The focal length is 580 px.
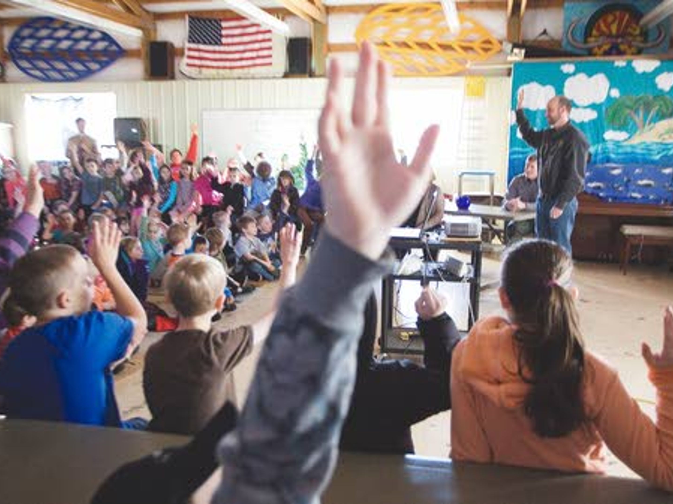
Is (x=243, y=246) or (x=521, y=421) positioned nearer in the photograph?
(x=521, y=421)

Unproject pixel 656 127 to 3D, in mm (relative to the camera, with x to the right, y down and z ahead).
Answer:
(4018, -1565, 7147)

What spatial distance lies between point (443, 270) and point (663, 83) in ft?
17.0

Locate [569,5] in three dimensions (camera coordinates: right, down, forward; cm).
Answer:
(324, -343, 795)

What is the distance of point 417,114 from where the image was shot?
8.98 m

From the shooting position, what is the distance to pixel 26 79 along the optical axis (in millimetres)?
10738

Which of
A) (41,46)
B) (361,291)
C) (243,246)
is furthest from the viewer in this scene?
(41,46)

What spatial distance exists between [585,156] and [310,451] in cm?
463

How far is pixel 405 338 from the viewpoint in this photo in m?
3.73

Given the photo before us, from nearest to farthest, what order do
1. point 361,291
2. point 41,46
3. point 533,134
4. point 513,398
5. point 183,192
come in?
1. point 361,291
2. point 513,398
3. point 533,134
4. point 183,192
5. point 41,46

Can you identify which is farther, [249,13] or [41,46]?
[41,46]

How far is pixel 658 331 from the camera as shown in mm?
4241

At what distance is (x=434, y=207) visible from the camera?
4827 mm

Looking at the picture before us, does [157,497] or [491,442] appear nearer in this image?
[157,497]

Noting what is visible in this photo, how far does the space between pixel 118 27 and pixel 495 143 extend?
6.16m

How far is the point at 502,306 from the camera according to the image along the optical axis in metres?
1.32

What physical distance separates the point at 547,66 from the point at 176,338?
723 cm

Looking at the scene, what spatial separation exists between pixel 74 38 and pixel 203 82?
2.68 metres

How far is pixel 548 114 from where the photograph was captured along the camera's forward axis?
4592mm

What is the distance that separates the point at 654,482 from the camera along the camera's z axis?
1082 mm

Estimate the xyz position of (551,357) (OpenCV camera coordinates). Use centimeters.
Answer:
(43, 21, 115)

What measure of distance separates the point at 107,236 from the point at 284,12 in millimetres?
8824

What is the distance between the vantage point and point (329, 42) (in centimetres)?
925
